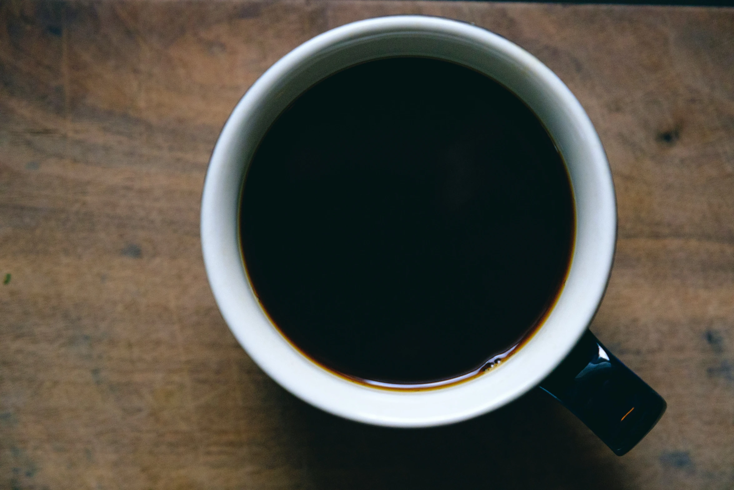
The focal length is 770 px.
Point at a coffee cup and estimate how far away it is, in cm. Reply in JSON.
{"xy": [557, 327], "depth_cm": 15.9}
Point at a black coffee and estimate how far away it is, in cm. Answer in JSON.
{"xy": [407, 222], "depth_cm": 17.7}
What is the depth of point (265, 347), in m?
0.16
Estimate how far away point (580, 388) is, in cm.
16.3
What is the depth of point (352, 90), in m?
0.17
